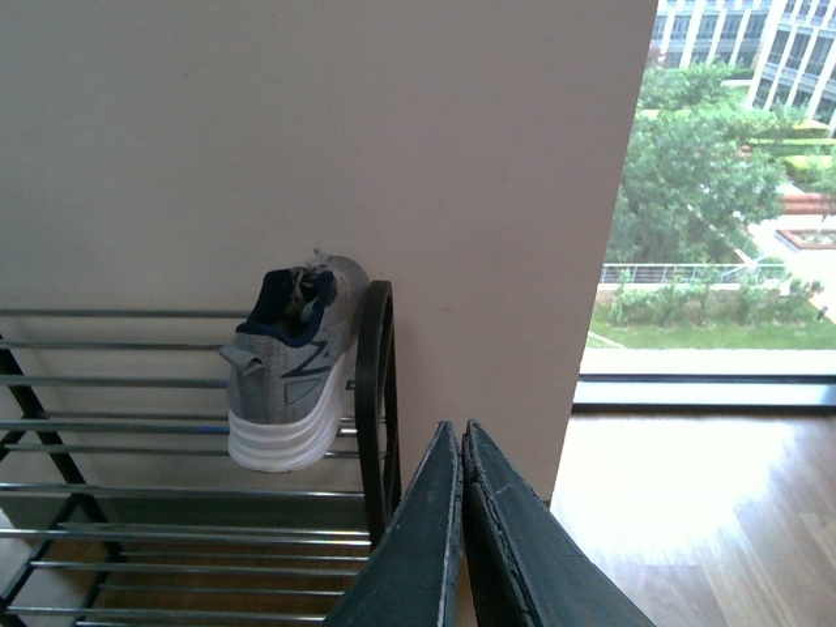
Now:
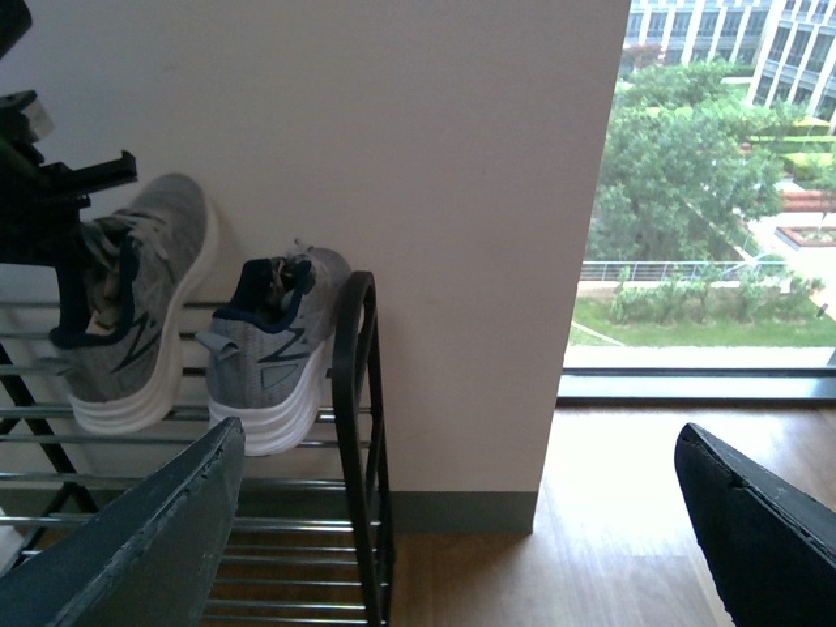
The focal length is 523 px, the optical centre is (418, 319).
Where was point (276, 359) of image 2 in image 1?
[299, 374]
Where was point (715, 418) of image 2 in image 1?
[725, 425]
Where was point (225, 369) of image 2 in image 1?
[248, 384]
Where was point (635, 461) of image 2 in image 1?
[646, 469]
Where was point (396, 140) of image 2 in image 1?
[415, 148]
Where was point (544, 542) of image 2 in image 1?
hidden
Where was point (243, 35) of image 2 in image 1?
[262, 42]
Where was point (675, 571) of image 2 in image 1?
[689, 581]
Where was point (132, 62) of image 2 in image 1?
[149, 69]
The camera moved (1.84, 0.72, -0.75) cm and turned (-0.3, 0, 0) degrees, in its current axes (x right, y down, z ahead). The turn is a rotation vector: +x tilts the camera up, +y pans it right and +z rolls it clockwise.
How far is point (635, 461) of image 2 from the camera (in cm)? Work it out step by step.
In image 1: (646, 469)
Lens distortion: small
Corrected for the turn = (646, 469) rotated by (0.3, 0, 0) degrees = (646, 466)
Disparity in x = 646 - 635 = 11 px
Pixels from centre = 646 - 418 = 228 px
Depth = (focal length × move right - pixels from centre × move ahead) / disparity = (523 × 1.84 - 228 × (-0.75)) / 11 = (962.32 - (-171)) / 11 = 1133.32 / 11 = 103.0 cm
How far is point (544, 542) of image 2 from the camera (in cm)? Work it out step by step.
In image 1: hidden, so can't triangulate
Estimated depth ≈ 87.0 cm
